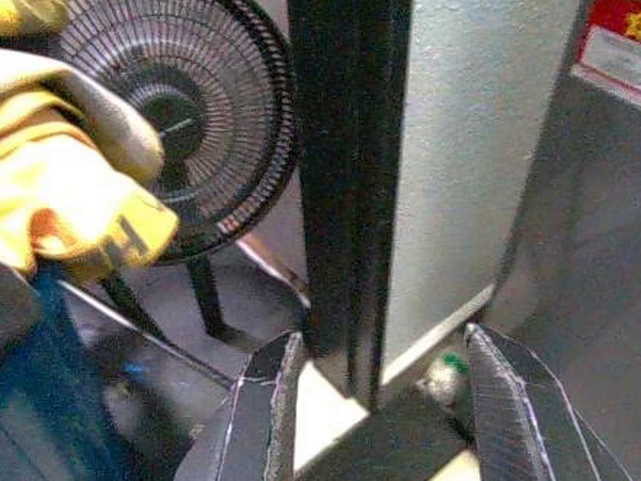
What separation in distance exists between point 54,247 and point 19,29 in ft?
0.378

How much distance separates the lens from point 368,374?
81.6cm

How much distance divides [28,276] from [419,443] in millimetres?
772

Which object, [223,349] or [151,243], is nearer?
[151,243]

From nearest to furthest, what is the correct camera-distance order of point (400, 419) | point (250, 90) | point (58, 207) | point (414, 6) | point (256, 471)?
point (256, 471) < point (58, 207) < point (414, 6) < point (250, 90) < point (400, 419)

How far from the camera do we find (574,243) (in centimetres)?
55.4

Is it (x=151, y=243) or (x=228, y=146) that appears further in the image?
(x=228, y=146)

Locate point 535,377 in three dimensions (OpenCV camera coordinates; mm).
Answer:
(32, 20, 87)

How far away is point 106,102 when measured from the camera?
33.9 cm

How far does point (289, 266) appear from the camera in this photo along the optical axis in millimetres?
1040

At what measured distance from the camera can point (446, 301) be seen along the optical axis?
81.4 centimetres

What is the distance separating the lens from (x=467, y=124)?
0.616 metres

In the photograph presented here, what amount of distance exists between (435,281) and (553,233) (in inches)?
8.33

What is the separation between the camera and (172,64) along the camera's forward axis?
0.660 metres

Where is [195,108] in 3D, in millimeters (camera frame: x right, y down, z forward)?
(-144, -152, 693)

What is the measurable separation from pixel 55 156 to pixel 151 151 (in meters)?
0.095

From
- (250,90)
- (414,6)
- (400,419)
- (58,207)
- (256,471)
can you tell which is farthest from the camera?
(400,419)

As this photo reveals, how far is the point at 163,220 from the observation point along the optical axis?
0.333 m

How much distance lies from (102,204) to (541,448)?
0.269m

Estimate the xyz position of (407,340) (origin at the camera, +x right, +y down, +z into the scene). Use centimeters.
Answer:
(12.0, 13.8, 81.5)

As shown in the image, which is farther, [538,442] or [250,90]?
[250,90]

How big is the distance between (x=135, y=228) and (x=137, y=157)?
78 millimetres

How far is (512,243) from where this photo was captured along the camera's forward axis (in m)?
0.654
